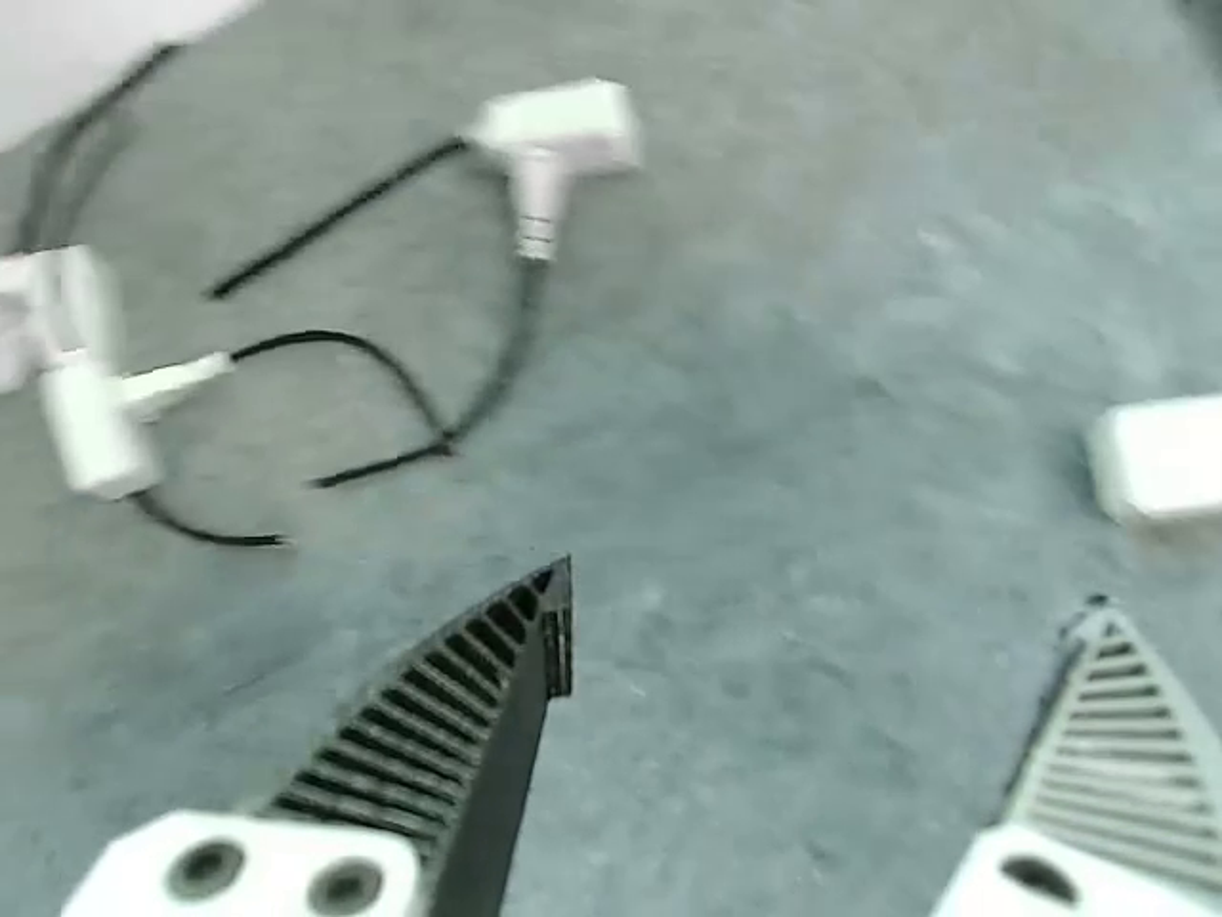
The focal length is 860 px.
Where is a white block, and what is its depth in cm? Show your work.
Position in the image: (1156, 461)
Edges: (1152, 400), (1163, 521)
Size in pixels = √((1163 − 1152)² + (521 − 400)²) = 121 px
Actual size ≈ 3.4 cm
Depth = focal length × actual size ÷ size in pixels = 860 × 3.4 ÷ 121 = 24.2 cm
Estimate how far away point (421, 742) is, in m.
0.09
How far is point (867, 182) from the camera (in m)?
0.30
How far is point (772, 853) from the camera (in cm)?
25.5
